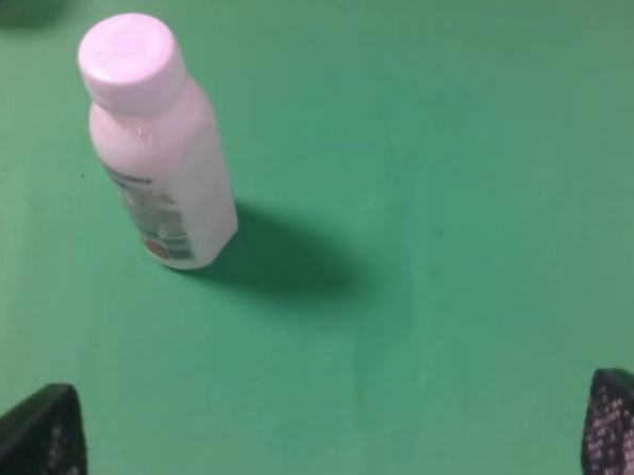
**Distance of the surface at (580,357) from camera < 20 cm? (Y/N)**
N

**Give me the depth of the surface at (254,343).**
About 35.9 cm

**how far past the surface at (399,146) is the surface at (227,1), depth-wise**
About 6.9 cm

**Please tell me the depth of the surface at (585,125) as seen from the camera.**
About 43.2 cm

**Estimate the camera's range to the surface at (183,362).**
About 35.5 cm

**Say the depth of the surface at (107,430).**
About 33.8 cm

